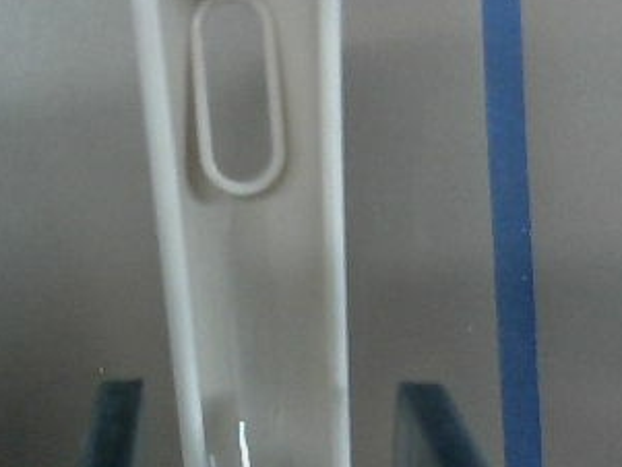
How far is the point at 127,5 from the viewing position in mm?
234

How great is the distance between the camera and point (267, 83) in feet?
0.785

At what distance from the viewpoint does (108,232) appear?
0.240 metres

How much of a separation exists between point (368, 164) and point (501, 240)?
3.9 centimetres

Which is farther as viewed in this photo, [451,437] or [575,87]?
[575,87]

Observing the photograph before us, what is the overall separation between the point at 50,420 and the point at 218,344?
0.063 meters

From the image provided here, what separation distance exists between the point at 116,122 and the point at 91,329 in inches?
2.08

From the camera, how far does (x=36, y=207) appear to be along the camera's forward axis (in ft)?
0.777

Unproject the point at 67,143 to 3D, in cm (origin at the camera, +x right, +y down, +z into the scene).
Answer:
(-6.1, -2.2, 23.6)

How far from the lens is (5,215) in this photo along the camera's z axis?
23.6cm

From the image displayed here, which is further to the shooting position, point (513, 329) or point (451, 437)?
point (513, 329)

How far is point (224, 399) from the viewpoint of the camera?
0.686 feet

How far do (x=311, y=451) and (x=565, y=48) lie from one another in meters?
0.120

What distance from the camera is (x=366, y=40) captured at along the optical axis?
24.3 cm

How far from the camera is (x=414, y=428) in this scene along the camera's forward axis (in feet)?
0.461

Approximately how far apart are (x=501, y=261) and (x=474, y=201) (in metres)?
0.017

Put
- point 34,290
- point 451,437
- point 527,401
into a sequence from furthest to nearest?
point 527,401 > point 34,290 > point 451,437

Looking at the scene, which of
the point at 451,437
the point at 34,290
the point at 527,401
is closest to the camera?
the point at 451,437

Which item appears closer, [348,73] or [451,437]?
[451,437]

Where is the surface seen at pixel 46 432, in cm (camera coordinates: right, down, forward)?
(-6.8, 5.1, 24.4)

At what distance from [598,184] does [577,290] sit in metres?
0.027

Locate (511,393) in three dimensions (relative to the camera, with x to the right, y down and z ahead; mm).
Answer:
(51, 41, 258)

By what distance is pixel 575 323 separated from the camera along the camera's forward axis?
0.258m
